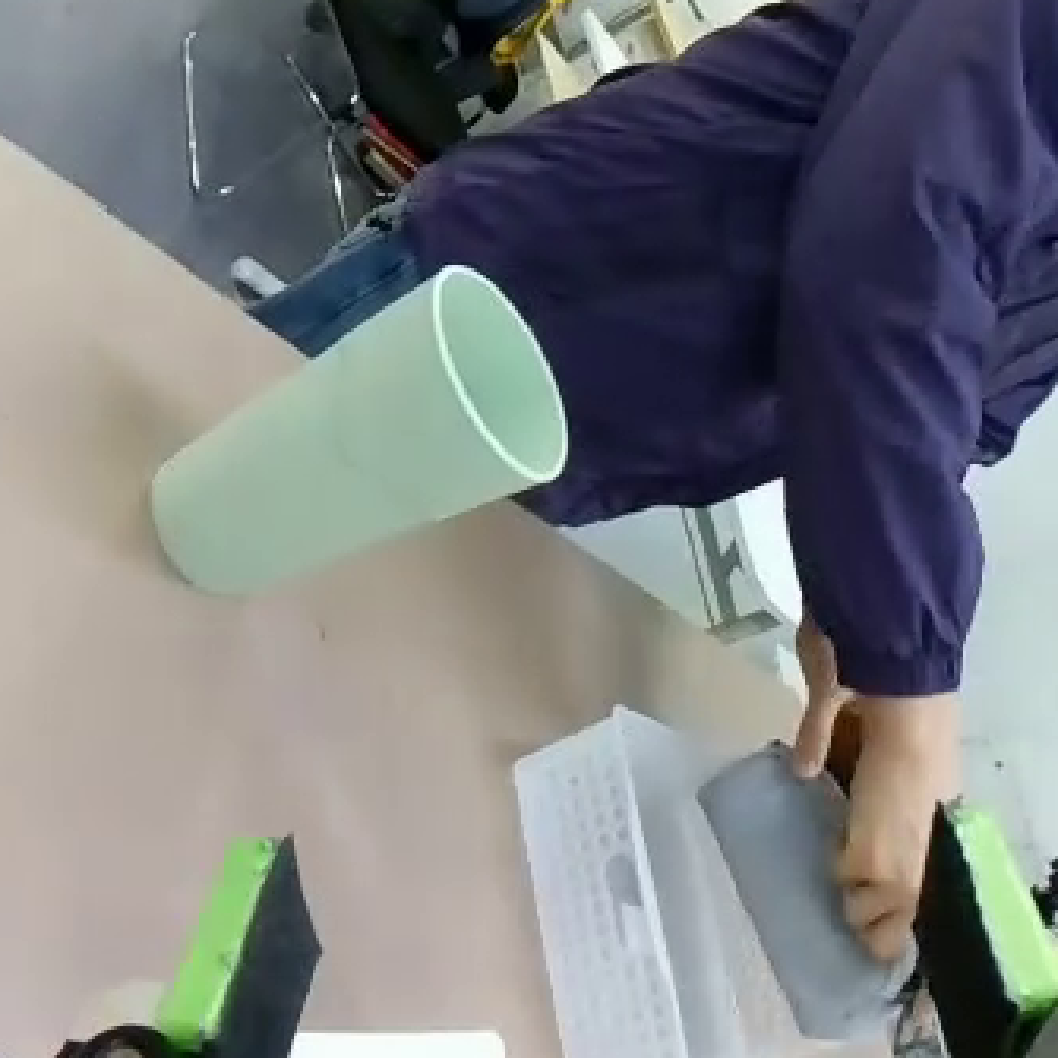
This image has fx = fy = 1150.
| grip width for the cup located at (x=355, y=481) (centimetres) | 7.6 |
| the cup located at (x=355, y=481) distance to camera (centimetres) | 41.6 |
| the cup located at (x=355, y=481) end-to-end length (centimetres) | 17.5 |
